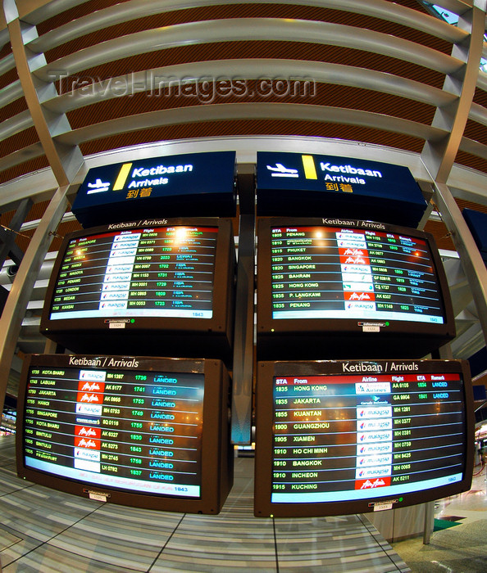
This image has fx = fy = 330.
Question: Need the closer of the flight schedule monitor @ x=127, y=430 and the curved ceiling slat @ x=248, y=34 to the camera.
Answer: The flight schedule monitor.

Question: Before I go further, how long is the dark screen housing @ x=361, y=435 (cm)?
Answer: 78.5 cm.

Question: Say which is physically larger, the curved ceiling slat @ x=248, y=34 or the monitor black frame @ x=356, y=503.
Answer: The curved ceiling slat.

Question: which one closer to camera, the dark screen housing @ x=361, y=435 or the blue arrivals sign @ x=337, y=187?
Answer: The dark screen housing.

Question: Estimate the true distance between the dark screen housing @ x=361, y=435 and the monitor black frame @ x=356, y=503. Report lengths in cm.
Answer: 22.2 cm.

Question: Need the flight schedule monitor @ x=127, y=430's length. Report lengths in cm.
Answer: 76.0 cm.

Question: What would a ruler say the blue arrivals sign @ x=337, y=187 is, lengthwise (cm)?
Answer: 83.5 cm.

